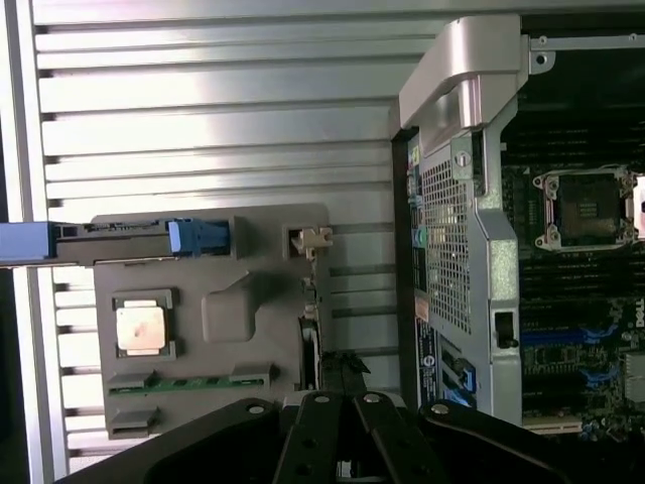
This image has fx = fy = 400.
Of the point at column 549, row 364 and the point at column 102, row 246, the one nearer the lens is the point at column 102, row 246.
From where the picture was taken, the point at column 54, row 226 is about 216mm away.
Measured from the camera, the point at column 196, row 186 is 372mm away.
Seen from the camera, the point at column 385, row 267 lies at a depth of 380mm.
Ranking the point at column 85, row 444 and the point at column 381, row 419 by depth, the farther comes out as the point at column 85, row 444.
The point at column 385, row 267 and the point at column 102, row 246 sit about 245mm from each other.
